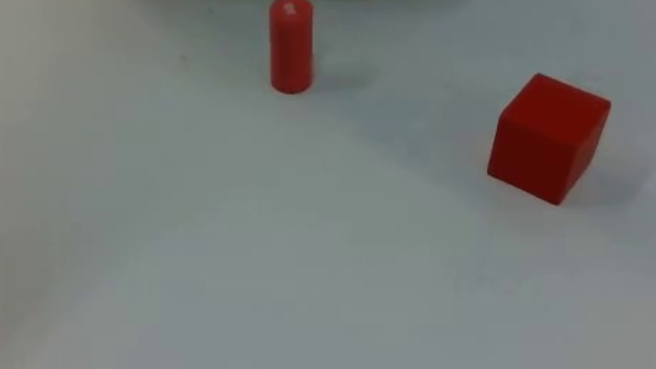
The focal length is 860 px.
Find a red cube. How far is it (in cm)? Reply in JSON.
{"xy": [549, 127], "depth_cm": 49.2}
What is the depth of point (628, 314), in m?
0.468
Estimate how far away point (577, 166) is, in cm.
50.8
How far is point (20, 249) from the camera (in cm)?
51.3
